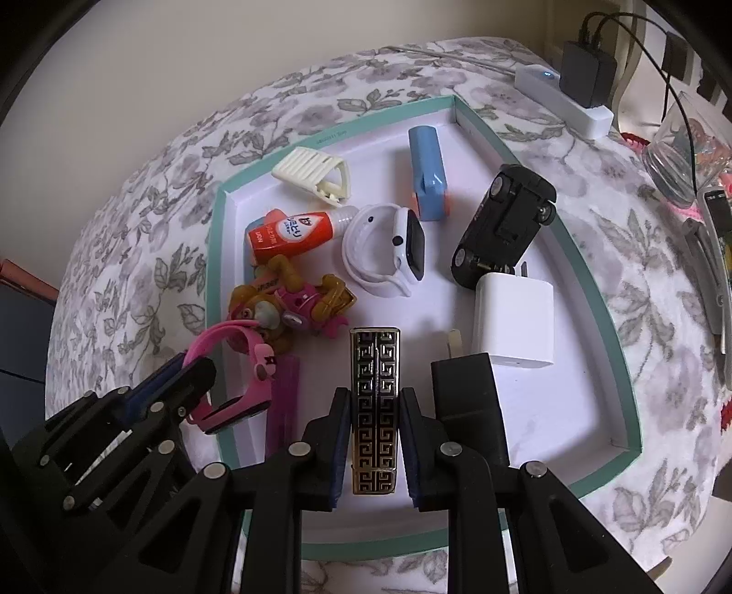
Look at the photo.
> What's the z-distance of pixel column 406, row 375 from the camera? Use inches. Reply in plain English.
Pixel column 406, row 375 is at a depth of 6 inches.
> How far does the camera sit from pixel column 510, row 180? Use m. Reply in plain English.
Relative to the camera, pixel column 510, row 180 sits at a depth of 0.10 metres.
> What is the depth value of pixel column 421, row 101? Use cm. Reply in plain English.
The distance from the camera to pixel column 421, row 101 is 18 centimetres.
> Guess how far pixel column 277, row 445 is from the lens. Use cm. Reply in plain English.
Measured from the camera, pixel column 277, row 445 is 15 centimetres away.
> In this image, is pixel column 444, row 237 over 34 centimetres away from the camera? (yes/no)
no
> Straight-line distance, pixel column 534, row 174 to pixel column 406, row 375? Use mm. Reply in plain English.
In the real scene, pixel column 534, row 174 and pixel column 406, row 375 are separated by 124 millimetres, point to point.
